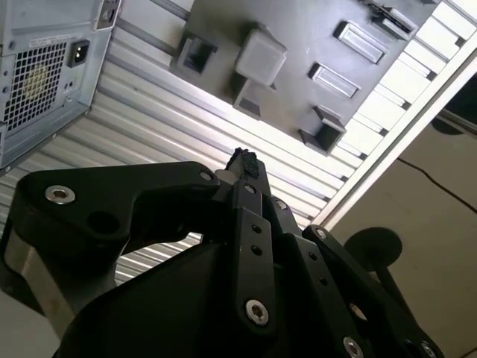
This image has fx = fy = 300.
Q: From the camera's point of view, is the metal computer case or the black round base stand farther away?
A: The black round base stand.
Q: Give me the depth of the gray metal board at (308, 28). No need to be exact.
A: ~31 cm.
